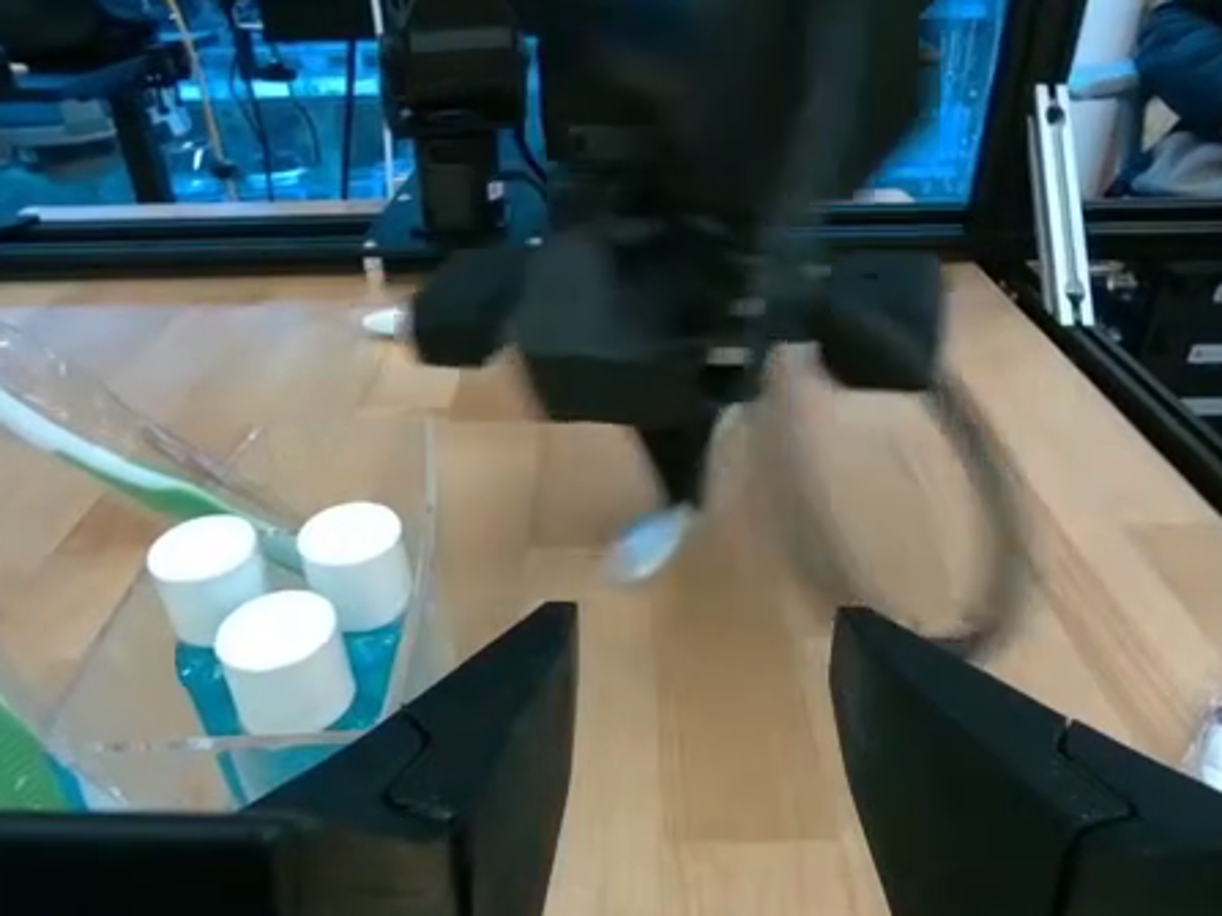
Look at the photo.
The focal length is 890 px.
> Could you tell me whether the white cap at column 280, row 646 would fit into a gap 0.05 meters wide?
yes
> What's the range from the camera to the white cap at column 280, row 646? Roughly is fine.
Its depth is about 17 centimeters.
